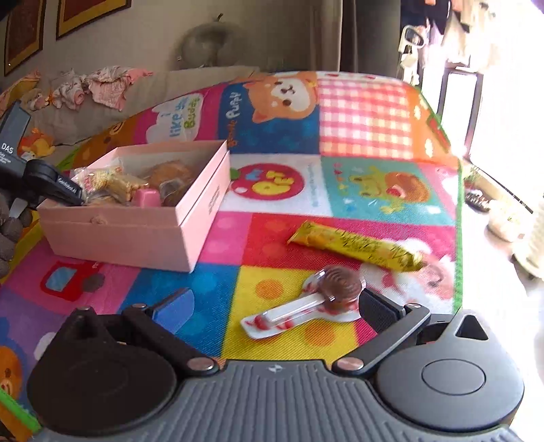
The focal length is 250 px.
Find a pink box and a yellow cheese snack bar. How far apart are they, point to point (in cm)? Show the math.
Pink box: at (165, 238), depth: about 20.4 cm
Yellow cheese snack bar: at (388, 255), depth: about 23.1 cm
Difference across the image: about 20.6 cm
Depth difference = 23.1 - 20.4 = 2.7 cm
Total distance = sqrt(difference across the image^2 + depth difference^2) = sqrt(20.6^2 + 2.7^2) = 20.8 cm
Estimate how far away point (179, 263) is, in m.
0.22
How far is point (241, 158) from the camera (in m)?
0.46
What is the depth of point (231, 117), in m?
0.46
